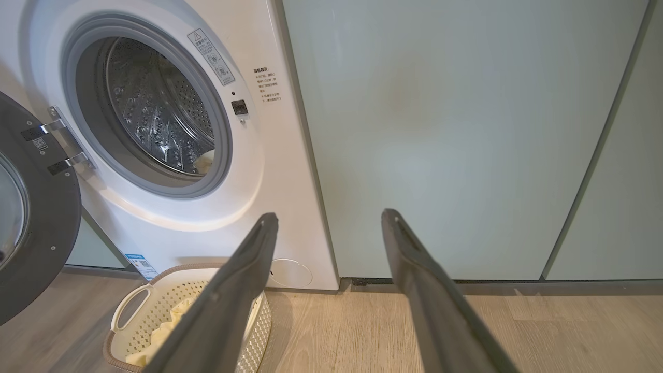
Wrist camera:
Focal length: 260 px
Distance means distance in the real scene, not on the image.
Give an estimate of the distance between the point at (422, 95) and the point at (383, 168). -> Best guess: 0.123m.
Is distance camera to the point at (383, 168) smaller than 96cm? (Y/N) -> Y
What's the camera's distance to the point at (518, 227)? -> 0.437m.
